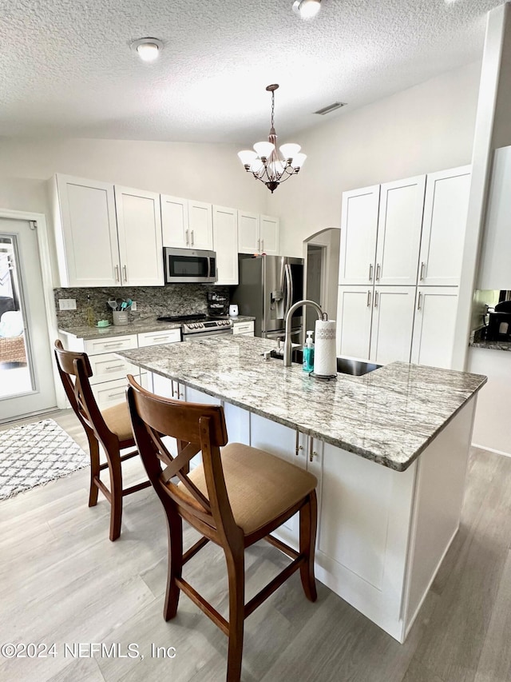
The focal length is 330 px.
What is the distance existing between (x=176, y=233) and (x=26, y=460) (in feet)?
8.91

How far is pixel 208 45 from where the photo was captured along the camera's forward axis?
216 cm

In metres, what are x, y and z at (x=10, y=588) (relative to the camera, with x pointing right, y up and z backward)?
(-1.15, -1.16, -1.56)

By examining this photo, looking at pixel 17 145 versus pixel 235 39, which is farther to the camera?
pixel 17 145

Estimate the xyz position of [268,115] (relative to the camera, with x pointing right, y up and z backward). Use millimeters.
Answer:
(145, 2470, -3645)

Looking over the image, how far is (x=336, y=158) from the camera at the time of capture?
4258 mm

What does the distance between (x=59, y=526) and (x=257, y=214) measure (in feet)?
13.7

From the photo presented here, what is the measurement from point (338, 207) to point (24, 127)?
3422mm

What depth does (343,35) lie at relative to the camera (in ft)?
7.82

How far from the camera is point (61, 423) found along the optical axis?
10.8 ft

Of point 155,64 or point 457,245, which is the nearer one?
point 155,64

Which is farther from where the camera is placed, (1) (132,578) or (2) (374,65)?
(2) (374,65)

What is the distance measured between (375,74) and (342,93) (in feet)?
1.26

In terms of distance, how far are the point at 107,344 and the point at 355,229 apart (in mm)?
2838

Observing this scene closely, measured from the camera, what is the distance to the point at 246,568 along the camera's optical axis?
5.38ft

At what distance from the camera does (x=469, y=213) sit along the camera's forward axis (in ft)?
8.49

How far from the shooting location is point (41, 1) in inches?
62.6

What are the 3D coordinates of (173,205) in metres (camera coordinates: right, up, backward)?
(-0.95, 1.57, -3.85)

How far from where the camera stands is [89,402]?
165 cm

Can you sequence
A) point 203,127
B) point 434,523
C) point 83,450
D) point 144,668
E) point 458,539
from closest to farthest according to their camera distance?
point 144,668 → point 434,523 → point 458,539 → point 83,450 → point 203,127

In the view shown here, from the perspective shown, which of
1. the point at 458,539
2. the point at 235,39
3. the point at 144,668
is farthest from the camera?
the point at 235,39

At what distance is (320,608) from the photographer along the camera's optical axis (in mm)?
1424

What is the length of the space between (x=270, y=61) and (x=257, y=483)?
9.62 feet
